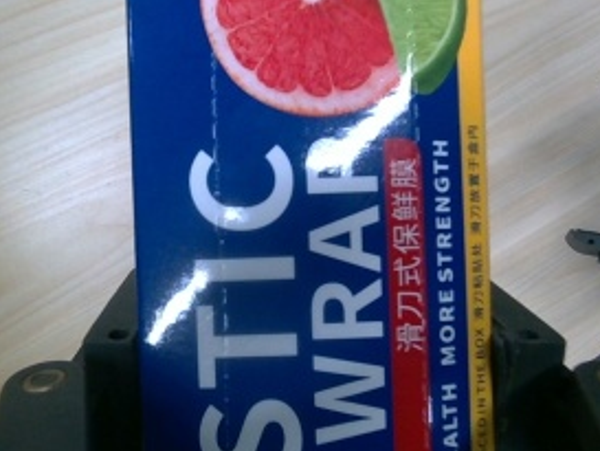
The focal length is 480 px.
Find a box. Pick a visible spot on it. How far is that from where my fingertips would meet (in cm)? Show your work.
Where the fingertips would meet: at (293, 293), depth ≈ 11.4 cm
Box: at (304, 328), depth ≈ 6.9 cm
Ahead = object depth - fingertip depth = 6.9 - 11.4 = -4.5 cm
Right of the fingertips ≈ -0.2 cm
Down from the fingertips ≈ 0.2 cm
Distance = √(ahead² + right² + down²) = √((-4.5)² + (-0.2)² + 0.2²) = 4.5 cm
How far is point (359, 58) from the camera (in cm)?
6.9
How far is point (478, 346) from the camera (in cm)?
7.1
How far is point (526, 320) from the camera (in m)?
0.08
